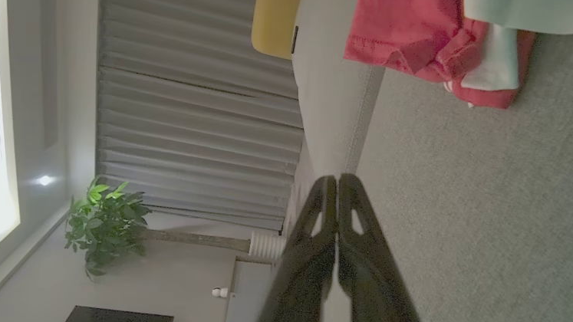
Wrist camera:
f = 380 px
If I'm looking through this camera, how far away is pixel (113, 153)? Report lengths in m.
Approx. 4.171 metres

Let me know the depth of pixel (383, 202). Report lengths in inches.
Approx. 12.2 inches

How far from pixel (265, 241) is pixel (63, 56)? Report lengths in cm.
Approx. 254.9 centimetres

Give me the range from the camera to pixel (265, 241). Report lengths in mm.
Approx. 3719 millimetres

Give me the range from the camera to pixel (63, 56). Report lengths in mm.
Approx. 3719 millimetres

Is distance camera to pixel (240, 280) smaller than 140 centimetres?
No

